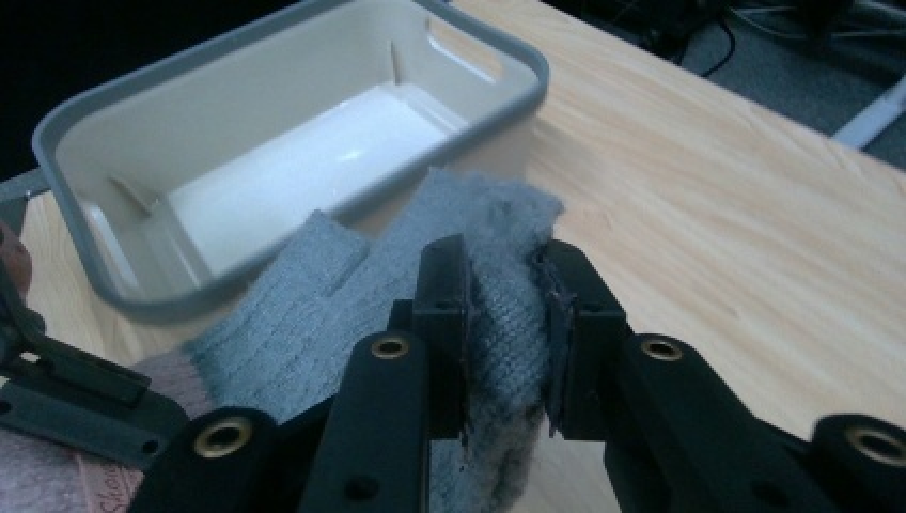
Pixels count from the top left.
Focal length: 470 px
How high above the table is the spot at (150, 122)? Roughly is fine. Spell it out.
Six centimetres.
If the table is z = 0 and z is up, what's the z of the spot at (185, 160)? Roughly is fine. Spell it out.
Two centimetres.
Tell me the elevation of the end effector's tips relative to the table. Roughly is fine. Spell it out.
Sixteen centimetres.
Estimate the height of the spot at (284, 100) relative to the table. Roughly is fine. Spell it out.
Three centimetres.
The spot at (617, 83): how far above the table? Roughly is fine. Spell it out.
Zero centimetres.
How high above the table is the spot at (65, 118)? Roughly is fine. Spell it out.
Eight centimetres.
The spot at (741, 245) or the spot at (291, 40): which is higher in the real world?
The spot at (291, 40).
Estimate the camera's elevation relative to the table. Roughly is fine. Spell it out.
Twenty-five centimetres.
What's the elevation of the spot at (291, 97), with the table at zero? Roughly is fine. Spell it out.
Three centimetres.
